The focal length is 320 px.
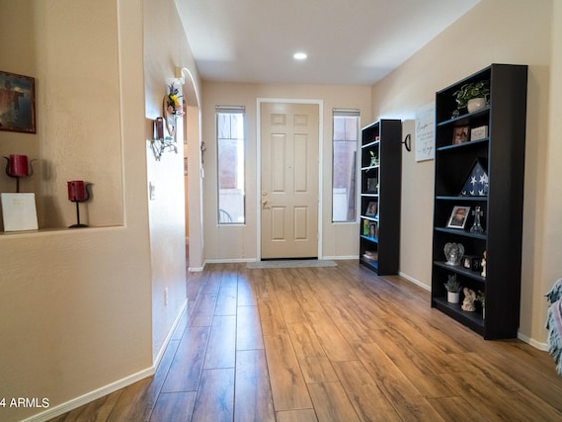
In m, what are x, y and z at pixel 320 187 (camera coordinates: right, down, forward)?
(0.61, -0.36, 4.82)

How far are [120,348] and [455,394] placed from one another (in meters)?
1.80

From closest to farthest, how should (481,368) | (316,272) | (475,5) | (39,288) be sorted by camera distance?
(39,288)
(481,368)
(475,5)
(316,272)

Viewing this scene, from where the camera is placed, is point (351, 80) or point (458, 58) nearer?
point (458, 58)

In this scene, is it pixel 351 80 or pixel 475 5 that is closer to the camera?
pixel 475 5

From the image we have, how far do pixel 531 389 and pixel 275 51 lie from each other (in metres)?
3.62

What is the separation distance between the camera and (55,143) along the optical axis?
67.9 inches

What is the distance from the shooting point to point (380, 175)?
12.8 feet

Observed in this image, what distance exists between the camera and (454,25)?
9.39 feet

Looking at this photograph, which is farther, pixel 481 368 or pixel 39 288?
pixel 481 368

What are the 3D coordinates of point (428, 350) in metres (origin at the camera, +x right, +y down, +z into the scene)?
(0.98, 0.93, 2.08)

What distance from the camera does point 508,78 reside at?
212cm

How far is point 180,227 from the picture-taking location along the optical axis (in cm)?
282

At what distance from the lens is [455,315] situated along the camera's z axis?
101 inches

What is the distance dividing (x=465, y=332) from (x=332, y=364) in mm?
1142

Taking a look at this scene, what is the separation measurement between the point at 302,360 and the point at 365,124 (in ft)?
12.4

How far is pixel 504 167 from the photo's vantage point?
2.15m

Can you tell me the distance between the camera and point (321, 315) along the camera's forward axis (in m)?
2.70

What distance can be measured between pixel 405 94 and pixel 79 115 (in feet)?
11.2

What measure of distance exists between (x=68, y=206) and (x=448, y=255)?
2829 millimetres

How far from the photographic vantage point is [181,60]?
2.93 metres

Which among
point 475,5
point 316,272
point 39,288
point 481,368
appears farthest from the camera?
point 316,272

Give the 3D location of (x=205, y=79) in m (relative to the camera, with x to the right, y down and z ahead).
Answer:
(-1.04, -1.84, 4.51)
